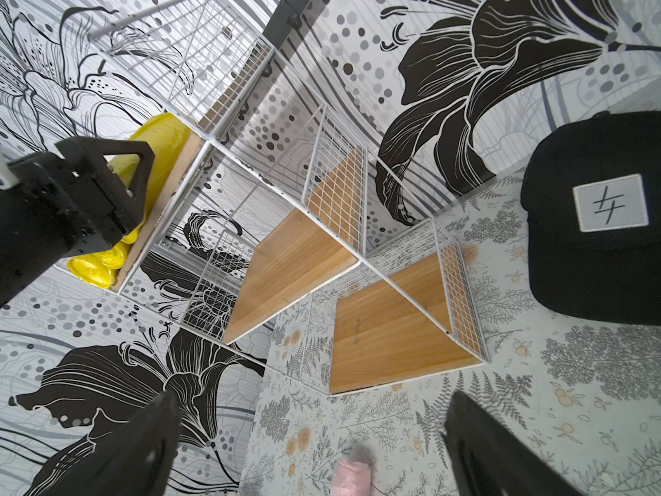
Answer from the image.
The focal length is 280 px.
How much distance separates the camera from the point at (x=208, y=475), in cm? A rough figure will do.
Approx. 64 centimetres
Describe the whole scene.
A white wire rack with wooden shelves stands on a surface covered in a leafy print, with a black-and-white floral pattern behind it. A shiny yellow object sits on the rack at the upper left, partly hidden by a dark gripper-like part, and a black cap lies on the right. A small pink object is near the bottom, between blurry dark shapes.
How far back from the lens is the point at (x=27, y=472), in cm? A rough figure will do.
Approx. 45 centimetres
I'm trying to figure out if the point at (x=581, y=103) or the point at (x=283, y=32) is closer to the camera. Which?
The point at (x=283, y=32)
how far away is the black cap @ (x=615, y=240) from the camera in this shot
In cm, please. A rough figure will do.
Approx. 31 centimetres
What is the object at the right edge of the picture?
It is a black cap with a light patch on its front.
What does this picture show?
It shows a tilted view of a white wire rack with wooden shelves, a black cap and a yellow object, set against boldly patterned surfaces.
